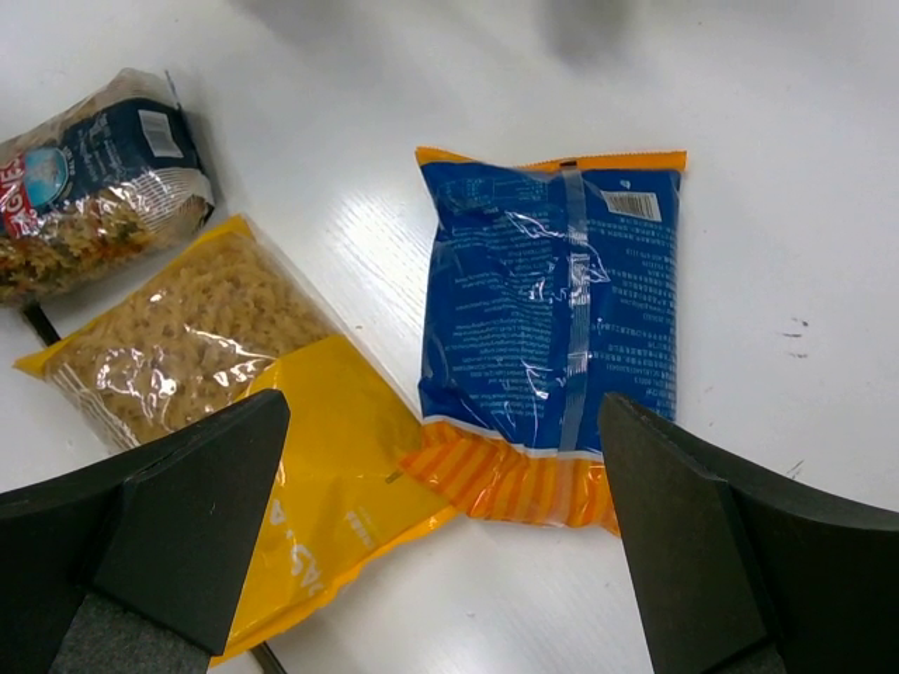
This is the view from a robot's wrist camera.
claw tip to the blue label at <510, 281> distance (inches) = 8.0
claw tip to the yellow bag at <344, 506> distance (inches) = 8.1
